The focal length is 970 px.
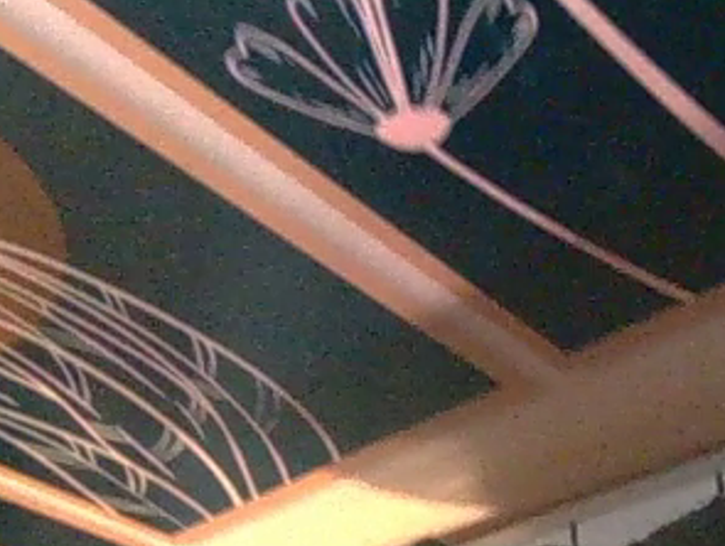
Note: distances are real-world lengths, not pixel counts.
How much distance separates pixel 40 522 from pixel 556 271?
442mm

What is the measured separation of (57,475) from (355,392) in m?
0.229

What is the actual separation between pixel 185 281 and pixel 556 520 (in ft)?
0.923

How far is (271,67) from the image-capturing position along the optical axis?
37.2cm

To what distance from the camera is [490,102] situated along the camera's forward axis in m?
0.374

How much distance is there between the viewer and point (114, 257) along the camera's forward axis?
1.530 ft

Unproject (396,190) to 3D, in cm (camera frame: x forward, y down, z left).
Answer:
(41.5, -3.5, -1.5)

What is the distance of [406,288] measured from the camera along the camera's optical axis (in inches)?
18.30

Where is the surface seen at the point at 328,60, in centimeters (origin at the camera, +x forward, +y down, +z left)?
(36.7, -7.9, 1.2)

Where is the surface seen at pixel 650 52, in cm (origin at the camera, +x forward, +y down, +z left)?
(35.0, -8.1, -10.6)

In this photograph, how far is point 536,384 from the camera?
1.693 feet

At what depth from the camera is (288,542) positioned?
68.9cm

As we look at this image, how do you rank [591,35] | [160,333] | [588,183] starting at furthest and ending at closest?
1. [160,333]
2. [588,183]
3. [591,35]

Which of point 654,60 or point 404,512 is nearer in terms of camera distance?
point 654,60

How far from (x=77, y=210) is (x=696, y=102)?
0.268 meters

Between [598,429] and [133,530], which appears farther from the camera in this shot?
[133,530]

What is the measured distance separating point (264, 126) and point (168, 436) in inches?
10.32

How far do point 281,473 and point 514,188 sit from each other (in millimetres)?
286

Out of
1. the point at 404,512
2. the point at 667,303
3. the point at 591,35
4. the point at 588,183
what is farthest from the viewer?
the point at 404,512

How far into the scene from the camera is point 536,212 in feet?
1.370

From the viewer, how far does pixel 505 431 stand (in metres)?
0.553

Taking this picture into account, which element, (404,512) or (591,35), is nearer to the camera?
(591,35)

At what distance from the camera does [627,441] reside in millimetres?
549
